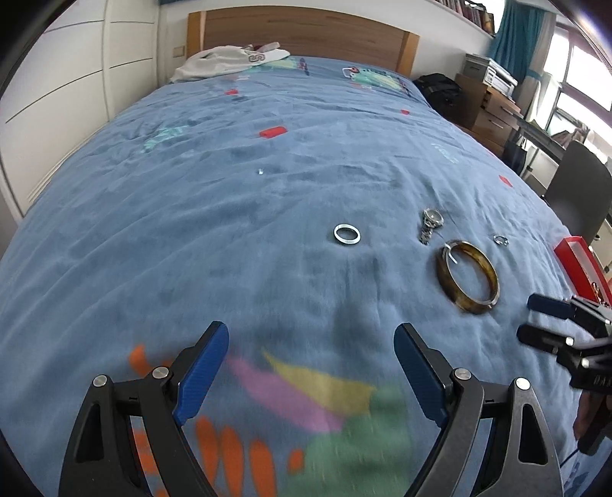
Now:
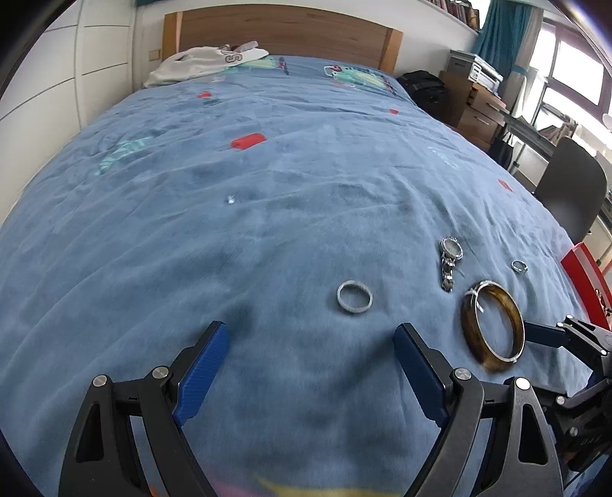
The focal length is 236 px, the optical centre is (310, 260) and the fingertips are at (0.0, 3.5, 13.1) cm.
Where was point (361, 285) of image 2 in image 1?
[352, 228]
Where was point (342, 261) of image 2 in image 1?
[340, 212]
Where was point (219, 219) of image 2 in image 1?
[252, 183]
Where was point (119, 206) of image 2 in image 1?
[170, 173]
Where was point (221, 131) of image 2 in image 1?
[251, 124]
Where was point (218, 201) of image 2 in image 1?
[251, 172]
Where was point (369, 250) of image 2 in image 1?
[360, 208]
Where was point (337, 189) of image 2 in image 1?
[342, 168]
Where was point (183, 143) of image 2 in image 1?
[220, 131]
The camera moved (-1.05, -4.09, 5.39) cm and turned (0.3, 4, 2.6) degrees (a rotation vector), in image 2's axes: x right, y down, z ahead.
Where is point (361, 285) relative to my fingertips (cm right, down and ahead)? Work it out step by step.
In image 1: (352, 228)
Lens distortion: small
Corrected for the turn = (352, 228) rotated by (-0.3, -4, -2.6) degrees = (334, 228)
Shift in y = 228 − 285 = -57 px
Pixels from centre = 228 − 260 = -32 px
Depth = (focal length × move down − pixels from centre × move ahead) ÷ shift = (236 × (-4.09) − (-32) × 5.39) ÷ (-57) = (-965.24 − (-172.48)) ÷ (-57) = -792.76 ÷ (-57) = 13.9 cm
Right of the camera = (x − centre x) × depth ÷ focal length = (361 − 310) × 13.9 ÷ 236 = 3.0 cm
Down from the camera = (y − centre y) × depth ÷ focal length = (285 − 260) × 13.9 ÷ 236 = 1.5 cm
Offset = (right, down, depth) − fingertips = (3.0, 1.5, 13.9) − (0.0, 3.5, 13.1) = (3.0, -2.0, 0.8) cm
Is that point where the fingertips would close? maybe
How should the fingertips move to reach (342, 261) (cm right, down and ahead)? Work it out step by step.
In image 1: (340, 212)
Lens distortion: small
Corrected for the turn = (340, 212) rotated by (-0.3, -4, -2.6) degrees = (321, 213)
Shift in y = 213 − 261 = -48 px
Pixels from centre = 213 − 260 = -47 px
Depth = (focal length × move down − pixels from centre × move ahead) ÷ shift = (236 × (-4.09) − (-47) × 5.39) ÷ (-48) = (-965.24 − (-253.33)) ÷ (-48) = -711.91 ÷ (-48) = 14.8 cm
Right of the camera = (x − centre x) × depth ÷ focal length = (342 − 310) × 14.8 ÷ 236 = 2.0 cm
Down from the camera = (y − centre y) × depth ÷ focal length = (261 − 260) × 14.8 ÷ 236 = 0.1 cm
Offset = (right, down, depth) − fingertips = (2.0, 0.1, 14.8) − (0.0, 3.5, 13.1) = (2.0, -3.4, 1.7) cm
Is that point where the fingertips would close? no
